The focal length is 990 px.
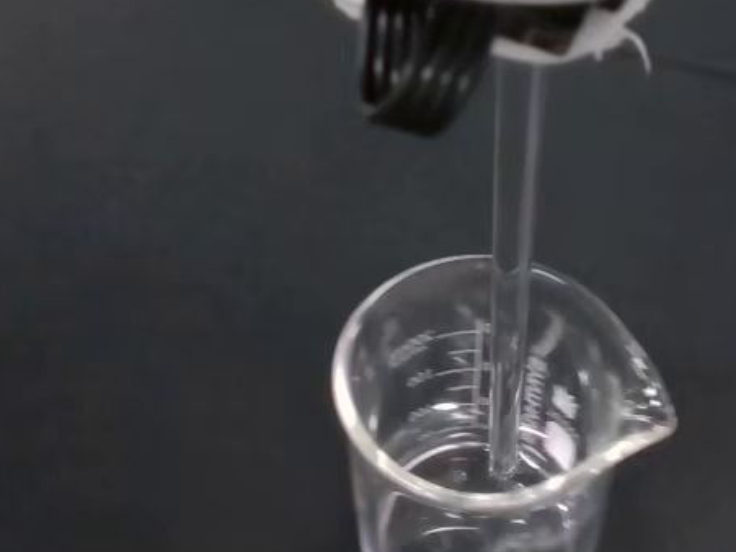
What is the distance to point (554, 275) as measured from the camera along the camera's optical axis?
24.0 centimetres

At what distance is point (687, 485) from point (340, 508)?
106 mm

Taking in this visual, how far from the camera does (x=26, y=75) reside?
17.91 inches

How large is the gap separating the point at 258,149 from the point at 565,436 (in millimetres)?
200

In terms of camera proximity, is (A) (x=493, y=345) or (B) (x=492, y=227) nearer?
(A) (x=493, y=345)

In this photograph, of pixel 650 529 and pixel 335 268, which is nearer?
pixel 650 529

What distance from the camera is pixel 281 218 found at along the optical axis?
0.389m

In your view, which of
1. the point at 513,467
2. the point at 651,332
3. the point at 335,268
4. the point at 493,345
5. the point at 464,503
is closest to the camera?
the point at 464,503

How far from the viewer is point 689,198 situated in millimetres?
384

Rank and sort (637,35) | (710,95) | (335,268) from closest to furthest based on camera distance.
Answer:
(335,268) → (710,95) → (637,35)

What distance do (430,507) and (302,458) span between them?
0.376 feet

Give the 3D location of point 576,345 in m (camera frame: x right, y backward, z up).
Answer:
(0.051, -0.243, -0.017)

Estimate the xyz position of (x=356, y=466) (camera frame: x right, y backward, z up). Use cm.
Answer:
(-0.3, -22.8, -4.3)

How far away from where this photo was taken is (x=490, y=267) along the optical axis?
244mm

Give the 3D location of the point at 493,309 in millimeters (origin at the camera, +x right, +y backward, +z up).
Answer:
(32, -253, -9)

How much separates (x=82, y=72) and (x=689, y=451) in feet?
1.009

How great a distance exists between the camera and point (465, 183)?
1.299 ft

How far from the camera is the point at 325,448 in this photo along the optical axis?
321 millimetres

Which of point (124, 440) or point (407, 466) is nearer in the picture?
point (407, 466)

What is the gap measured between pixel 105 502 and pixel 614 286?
187mm

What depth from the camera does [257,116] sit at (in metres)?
0.429

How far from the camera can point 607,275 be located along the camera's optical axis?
0.362 meters

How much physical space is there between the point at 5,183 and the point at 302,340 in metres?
0.150
